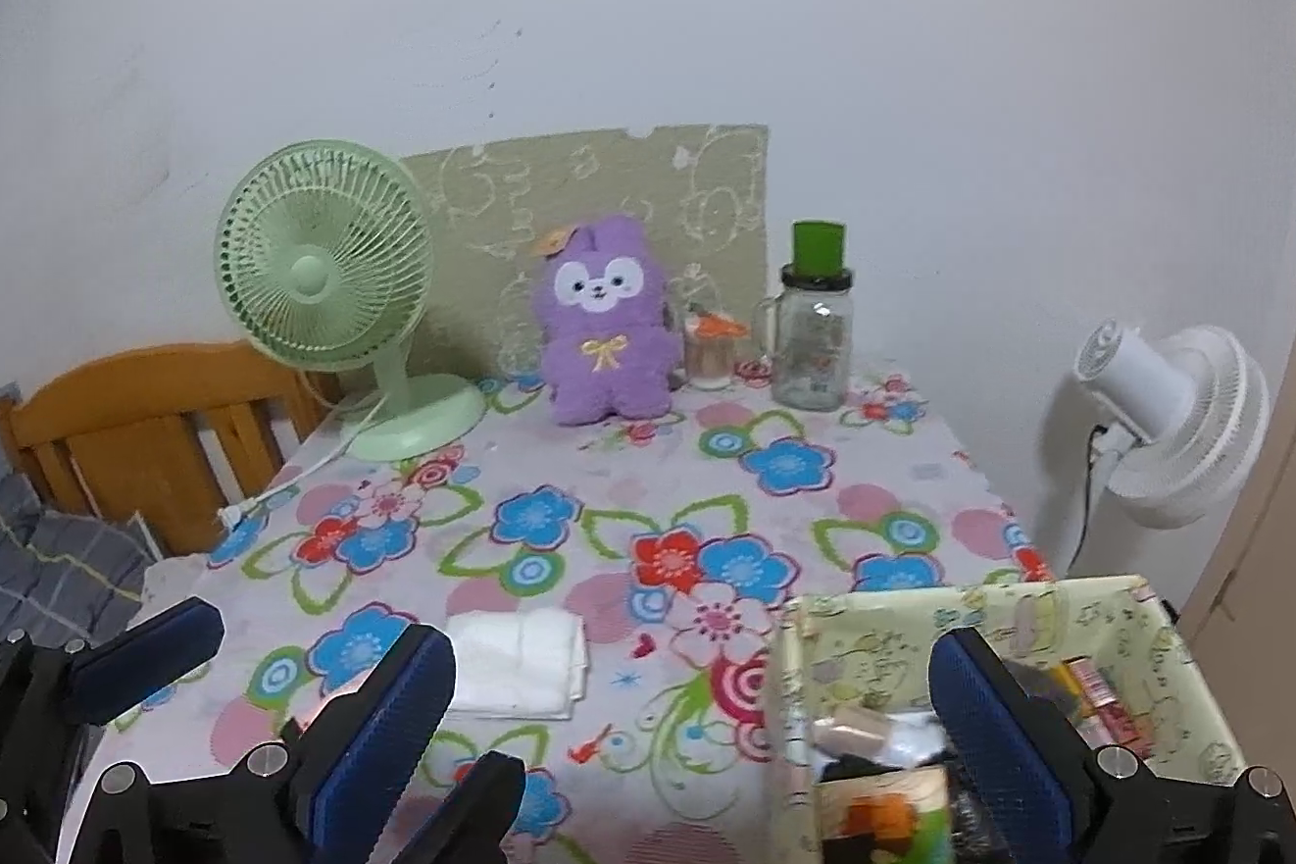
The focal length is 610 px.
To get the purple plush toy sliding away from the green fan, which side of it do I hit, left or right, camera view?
left

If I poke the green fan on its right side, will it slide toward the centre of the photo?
no

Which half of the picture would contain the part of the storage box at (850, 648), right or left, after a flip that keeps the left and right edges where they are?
right

